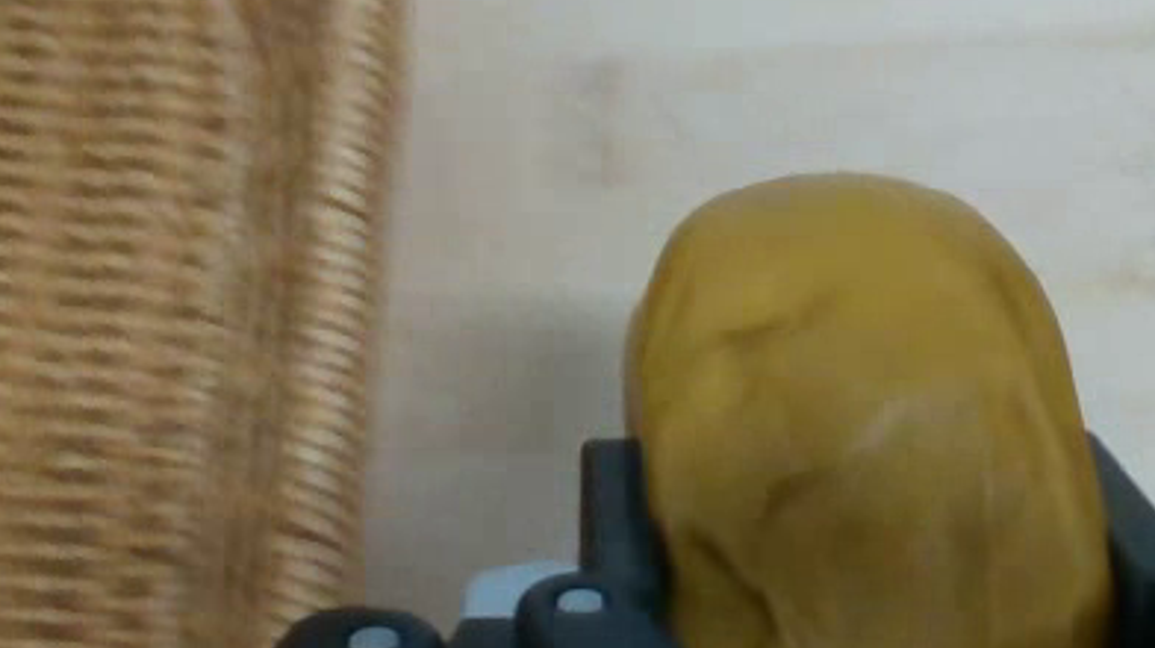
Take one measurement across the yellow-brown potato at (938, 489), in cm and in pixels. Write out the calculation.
True span: about 4.2 cm
Endpoints: (656, 520), (1096, 472)
Apparent span = sqrt((1096 - 656)^2 + (520 - 472)^2) = 443 px
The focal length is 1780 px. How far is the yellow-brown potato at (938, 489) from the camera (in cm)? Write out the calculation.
Distance = focal length * true span / apparent span = 1780 * 4.2 / 443 = 16.9 cm
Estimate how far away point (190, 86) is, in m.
0.32
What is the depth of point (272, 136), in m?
0.31
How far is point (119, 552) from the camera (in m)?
0.29
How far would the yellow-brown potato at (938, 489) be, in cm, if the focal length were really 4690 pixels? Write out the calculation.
Distance = focal length * true span / apparent span = 4690 * 4.2 / 443 = 44.5 cm
